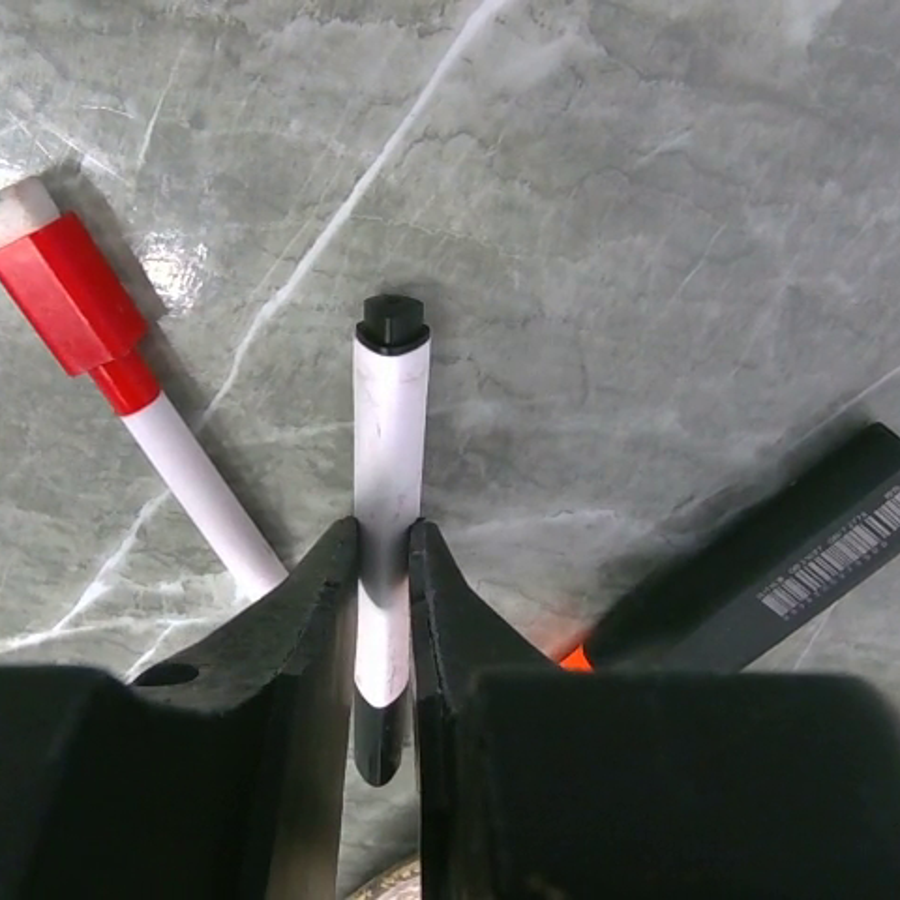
gripper opening for the short black cap located at <392, 329> (meters)	0.01
the short black cap located at <392, 329> distance from viewpoint (meters)	0.12
